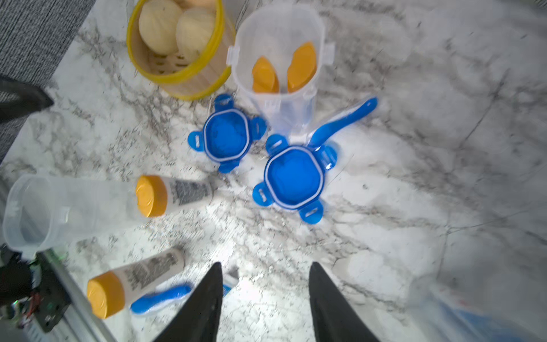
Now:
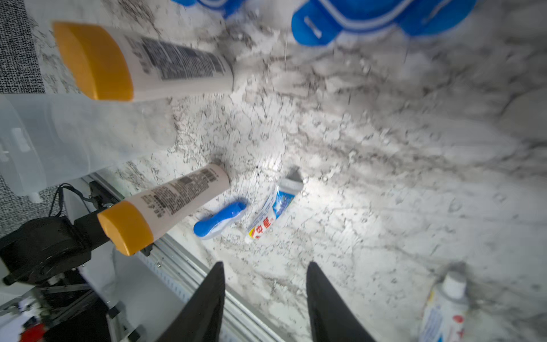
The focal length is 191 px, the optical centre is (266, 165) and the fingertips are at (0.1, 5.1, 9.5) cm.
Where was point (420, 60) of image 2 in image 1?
[305, 229]
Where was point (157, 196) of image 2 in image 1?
[135, 272]
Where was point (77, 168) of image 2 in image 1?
[80, 234]
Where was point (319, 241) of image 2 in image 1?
[240, 330]
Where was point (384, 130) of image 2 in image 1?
[288, 258]
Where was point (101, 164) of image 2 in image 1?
[95, 231]
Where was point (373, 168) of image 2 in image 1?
[280, 279]
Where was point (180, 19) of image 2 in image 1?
[189, 151]
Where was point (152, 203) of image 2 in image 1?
[130, 278]
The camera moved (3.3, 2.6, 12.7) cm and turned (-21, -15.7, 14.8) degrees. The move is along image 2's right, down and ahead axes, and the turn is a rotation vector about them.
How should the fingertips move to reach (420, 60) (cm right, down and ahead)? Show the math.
In image 1: (305, 229)
Lens distortion: small, but non-square pixels can throw off triangulation
Depth: about 12.8 cm
Right of the camera: about 10.4 cm
Down from the camera: about -6.6 cm
From the fingertips = (right, down, depth) - fingertips = (10.4, -6.6, 12.8) - (0.1, 5.1, 9.5) = (10.3, -11.7, 3.3) cm
Is that point where the fingertips would close? no
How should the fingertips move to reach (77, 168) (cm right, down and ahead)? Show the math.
In image 1: (80, 234)
Lens distortion: small
Corrected for the turn = (80, 234) rotated by (21, 15.7, -14.8) degrees = (181, 184)
Parallax in x = 181 - 77 = 104 px
Pixels from centre = 181 - 266 = -85 px
Depth = (focal length * move right - pixels from centre * move ahead) / parallax = (191 * 3.3 - (-85) * 12.7) / 104 = (630.3 - (-1079.5)) / 104 = 1709.8 / 104 = 16.4 cm
Right of the camera = (x - centre x) * depth / focal length = (77 - 266) * 16.4 / 191 = -16.2 cm
Down from the camera = (y - centre y) * depth / focal length = (168 - 165) * 16.4 / 191 = 0.3 cm
From the fingertips = (right, down, depth) - fingertips = (-16.2, 0.3, 16.4) - (0.1, 5.1, 9.5) = (-16.3, -4.8, 6.9) cm
Is that point where the fingertips would close? no
